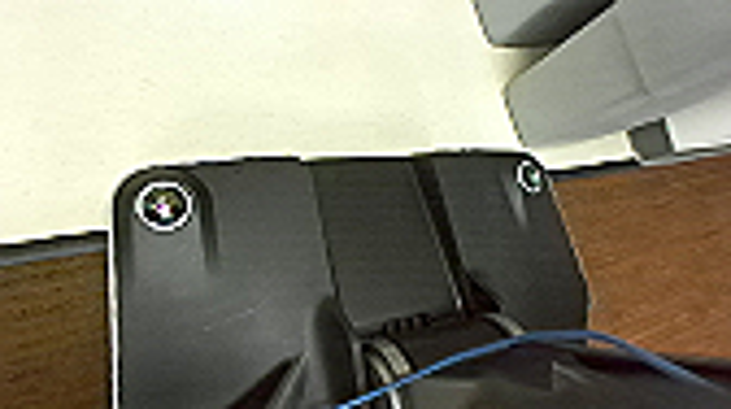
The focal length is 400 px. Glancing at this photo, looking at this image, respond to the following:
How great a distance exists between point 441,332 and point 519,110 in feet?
2.448

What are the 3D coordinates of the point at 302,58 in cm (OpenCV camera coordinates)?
(-14.0, -32.4, 87.7)

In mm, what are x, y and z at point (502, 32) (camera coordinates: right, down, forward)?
(350, -440, 1011)

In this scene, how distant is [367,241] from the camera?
1.778 feet

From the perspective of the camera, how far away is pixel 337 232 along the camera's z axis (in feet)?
1.748

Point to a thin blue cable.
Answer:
[524, 337]

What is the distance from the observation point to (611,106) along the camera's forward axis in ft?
2.689

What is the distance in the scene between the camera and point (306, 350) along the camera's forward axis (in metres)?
0.436

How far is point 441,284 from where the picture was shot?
0.558 metres

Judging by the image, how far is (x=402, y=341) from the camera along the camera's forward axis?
0.413 m

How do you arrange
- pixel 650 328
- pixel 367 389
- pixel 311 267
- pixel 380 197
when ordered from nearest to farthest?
pixel 367 389 < pixel 311 267 < pixel 380 197 < pixel 650 328

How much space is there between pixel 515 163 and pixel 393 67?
431 mm

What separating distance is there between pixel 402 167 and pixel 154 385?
42.4 centimetres

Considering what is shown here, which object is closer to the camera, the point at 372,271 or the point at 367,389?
the point at 367,389

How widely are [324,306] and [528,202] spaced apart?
1.248 feet

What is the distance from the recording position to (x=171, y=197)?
43.2 centimetres

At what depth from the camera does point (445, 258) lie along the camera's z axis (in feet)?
1.868

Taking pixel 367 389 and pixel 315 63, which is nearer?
pixel 367 389
